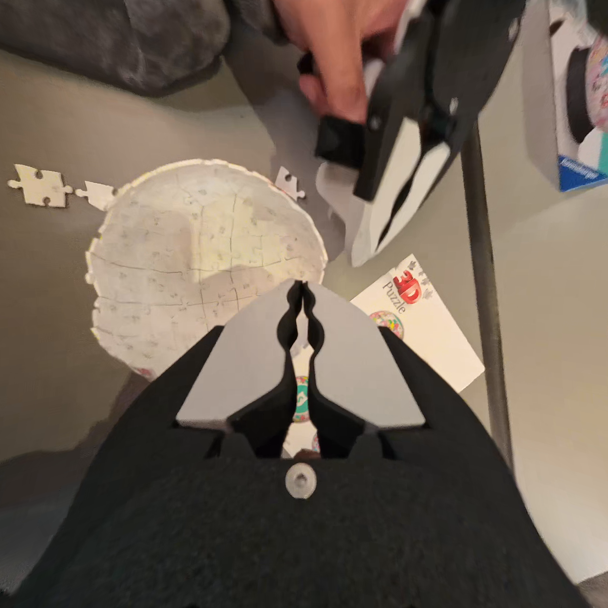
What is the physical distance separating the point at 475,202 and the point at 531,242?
78 mm

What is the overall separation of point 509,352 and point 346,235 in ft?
0.775

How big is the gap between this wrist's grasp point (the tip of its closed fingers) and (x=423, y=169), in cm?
10.5

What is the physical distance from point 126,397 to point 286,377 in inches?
8.33

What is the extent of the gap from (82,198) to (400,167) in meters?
0.235

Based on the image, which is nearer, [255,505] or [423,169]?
[255,505]

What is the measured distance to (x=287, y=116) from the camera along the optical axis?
220 millimetres

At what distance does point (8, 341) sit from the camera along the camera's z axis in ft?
0.655

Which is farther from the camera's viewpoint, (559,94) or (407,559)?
(559,94)

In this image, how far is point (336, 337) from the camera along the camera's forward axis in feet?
0.295

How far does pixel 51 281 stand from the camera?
0.201 meters

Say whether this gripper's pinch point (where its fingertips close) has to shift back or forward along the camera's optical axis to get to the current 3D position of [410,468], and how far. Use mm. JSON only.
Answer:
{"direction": "back", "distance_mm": 92}

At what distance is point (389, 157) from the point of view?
0.431ft

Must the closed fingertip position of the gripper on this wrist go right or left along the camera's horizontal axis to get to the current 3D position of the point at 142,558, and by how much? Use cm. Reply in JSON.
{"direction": "left", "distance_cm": 2.5}

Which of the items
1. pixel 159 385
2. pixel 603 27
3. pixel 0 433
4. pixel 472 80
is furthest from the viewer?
pixel 0 433

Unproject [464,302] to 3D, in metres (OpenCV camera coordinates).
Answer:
(0.163, -0.001, 0.260)

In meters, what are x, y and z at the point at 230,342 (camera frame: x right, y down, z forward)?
(-0.025, 0.013, 0.087)

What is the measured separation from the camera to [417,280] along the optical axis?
0.821 ft

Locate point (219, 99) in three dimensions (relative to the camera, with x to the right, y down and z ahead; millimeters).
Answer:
(-70, -169, 210)

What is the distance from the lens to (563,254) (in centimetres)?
27.3

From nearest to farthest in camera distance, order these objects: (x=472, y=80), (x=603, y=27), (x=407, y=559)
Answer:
(x=407, y=559), (x=603, y=27), (x=472, y=80)

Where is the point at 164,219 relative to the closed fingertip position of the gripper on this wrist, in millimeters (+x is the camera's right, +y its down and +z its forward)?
(-85, -42, 13)

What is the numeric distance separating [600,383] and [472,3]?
1.297ft

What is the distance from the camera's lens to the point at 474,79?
0.131m

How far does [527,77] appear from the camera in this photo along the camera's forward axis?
25.0 cm

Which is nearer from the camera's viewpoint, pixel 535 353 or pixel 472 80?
pixel 472 80

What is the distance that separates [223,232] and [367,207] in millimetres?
104
